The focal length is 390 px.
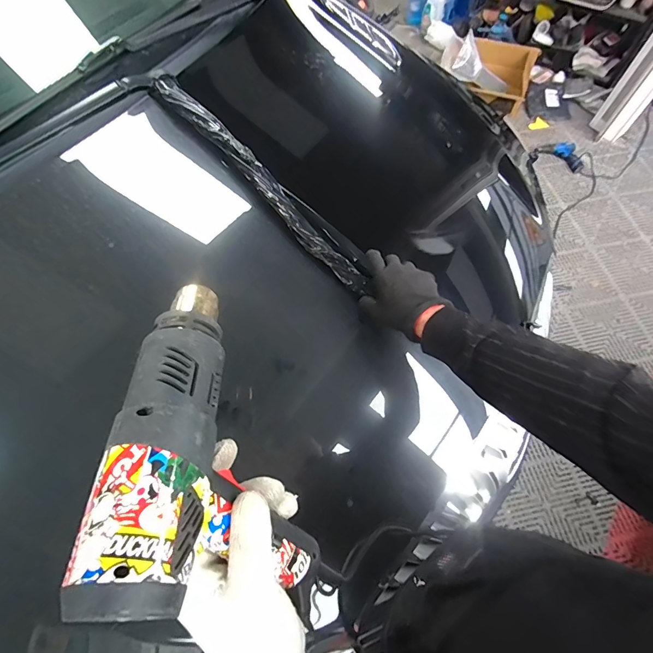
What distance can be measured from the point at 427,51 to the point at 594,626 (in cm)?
267.8

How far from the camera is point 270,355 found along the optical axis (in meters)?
0.610

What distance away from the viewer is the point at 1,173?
26.67 inches

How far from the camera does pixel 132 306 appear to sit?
24.93 inches

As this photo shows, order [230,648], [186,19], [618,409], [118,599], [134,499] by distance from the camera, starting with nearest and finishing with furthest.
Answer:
[118,599]
[134,499]
[230,648]
[618,409]
[186,19]

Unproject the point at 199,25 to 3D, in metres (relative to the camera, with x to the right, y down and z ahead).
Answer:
(-0.284, -0.670, 0.864)

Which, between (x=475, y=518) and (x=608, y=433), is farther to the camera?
(x=475, y=518)

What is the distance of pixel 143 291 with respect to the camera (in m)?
0.642

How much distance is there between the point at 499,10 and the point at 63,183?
7.901ft

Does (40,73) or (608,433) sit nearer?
(608,433)

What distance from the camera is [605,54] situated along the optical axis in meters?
2.001

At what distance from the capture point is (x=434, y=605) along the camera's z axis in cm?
39.2

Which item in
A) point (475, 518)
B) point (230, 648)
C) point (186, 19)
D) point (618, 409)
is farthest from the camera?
point (186, 19)

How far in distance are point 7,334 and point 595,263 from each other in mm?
1935

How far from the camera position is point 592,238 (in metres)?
1.680

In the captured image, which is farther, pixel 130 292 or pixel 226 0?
pixel 226 0

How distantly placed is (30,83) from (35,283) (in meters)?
1.102

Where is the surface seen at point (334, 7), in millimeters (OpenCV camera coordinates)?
(20, -787, 958)

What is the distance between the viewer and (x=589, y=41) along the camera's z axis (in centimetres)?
200.2

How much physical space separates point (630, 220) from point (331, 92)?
1391 millimetres

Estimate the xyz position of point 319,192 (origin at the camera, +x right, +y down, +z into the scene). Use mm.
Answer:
(-30, -597, 1730)

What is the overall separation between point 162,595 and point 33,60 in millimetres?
1696

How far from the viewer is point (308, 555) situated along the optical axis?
31.0cm
